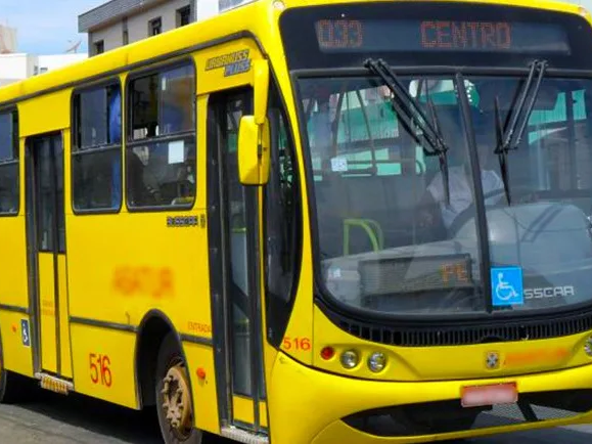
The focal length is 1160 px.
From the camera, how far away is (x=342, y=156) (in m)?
6.81

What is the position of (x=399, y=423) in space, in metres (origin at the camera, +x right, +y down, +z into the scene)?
(0.60, 1.17, 6.76)

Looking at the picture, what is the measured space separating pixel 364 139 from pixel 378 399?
4.97 feet

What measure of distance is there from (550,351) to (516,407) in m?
0.41

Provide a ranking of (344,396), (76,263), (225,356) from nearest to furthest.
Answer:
(344,396) → (225,356) → (76,263)

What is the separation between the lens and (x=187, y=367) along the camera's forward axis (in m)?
8.19

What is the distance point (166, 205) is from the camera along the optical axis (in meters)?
8.44

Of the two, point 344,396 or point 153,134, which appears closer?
point 344,396

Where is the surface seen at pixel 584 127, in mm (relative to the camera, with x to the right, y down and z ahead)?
(1825, -599, 7346)

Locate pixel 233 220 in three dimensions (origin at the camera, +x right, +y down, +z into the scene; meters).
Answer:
(-0.41, -0.01, 7.69)

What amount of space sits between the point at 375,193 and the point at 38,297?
5.22 meters

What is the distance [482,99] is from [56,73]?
4.90 meters

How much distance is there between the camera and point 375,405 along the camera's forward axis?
657cm

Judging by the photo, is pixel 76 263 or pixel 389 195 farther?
pixel 76 263

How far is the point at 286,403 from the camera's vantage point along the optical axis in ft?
21.9

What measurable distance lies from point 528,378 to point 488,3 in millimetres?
2369

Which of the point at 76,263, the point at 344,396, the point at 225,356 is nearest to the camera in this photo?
the point at 344,396

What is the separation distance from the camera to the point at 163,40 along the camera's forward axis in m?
8.61

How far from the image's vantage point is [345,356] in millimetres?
6592

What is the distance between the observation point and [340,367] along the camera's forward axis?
21.6ft

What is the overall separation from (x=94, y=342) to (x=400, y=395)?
3867mm

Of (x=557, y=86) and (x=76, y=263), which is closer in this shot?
(x=557, y=86)

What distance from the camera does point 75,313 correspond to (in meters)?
10.1
